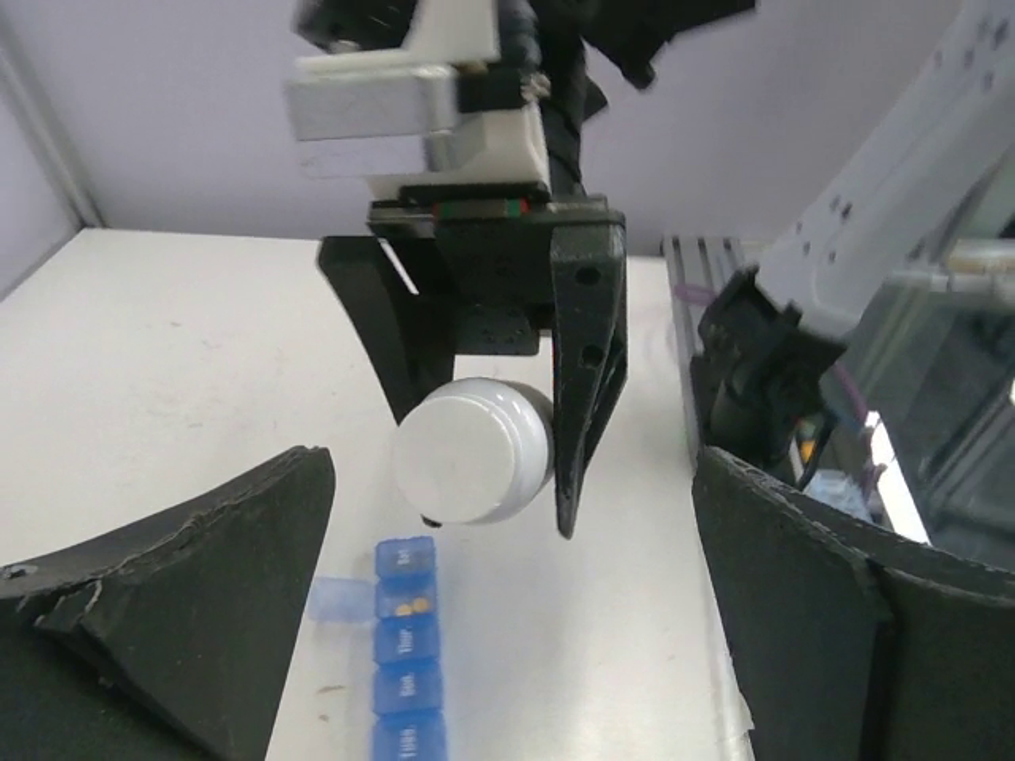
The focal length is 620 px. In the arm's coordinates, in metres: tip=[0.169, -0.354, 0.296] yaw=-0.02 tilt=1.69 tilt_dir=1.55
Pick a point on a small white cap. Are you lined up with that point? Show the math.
Small white cap: pixel (473, 451)
Going straight down, the gripper lands: below the image
Error right in the image: about -0.013 m
Error up in the image: about 0.026 m
Image right, in the arm's axes = (cos(yaw), sin(yaw)) = (cos(-0.02), sin(-0.02)) = (1.000, -0.020)
Image up, in the arm's axes = (-sin(yaw), cos(yaw)) = (0.020, 1.000)
Move = error right * image right + error up * image up = -0.013 * (1.000, -0.020) + 0.026 * (0.020, 1.000) = (-0.012, 0.026) m
Goal = tip + move = (0.169, -0.354) + (-0.012, 0.026) = (0.157, -0.328) m
Distance to move = sqrt((-0.012)^2 + 0.026^2) = 0.029 m
Lined up (within 0.02 m)? 0.029 >= 0.02, so no
